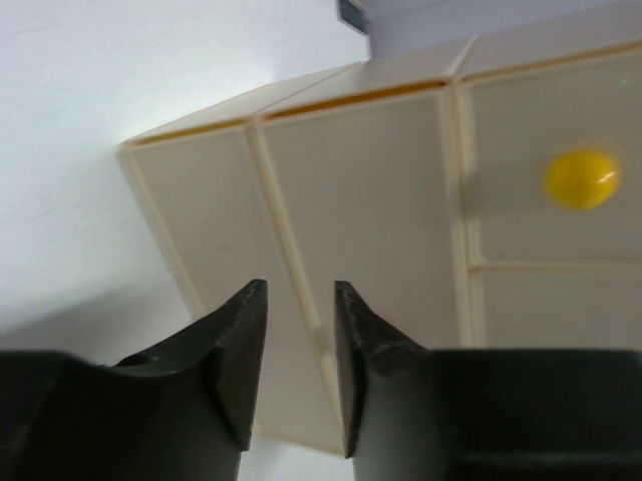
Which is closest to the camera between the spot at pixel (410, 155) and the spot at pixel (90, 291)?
spot at pixel (410, 155)
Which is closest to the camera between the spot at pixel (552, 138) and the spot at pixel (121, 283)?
spot at pixel (552, 138)
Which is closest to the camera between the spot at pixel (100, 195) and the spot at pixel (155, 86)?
spot at pixel (100, 195)
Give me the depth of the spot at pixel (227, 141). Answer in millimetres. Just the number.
171
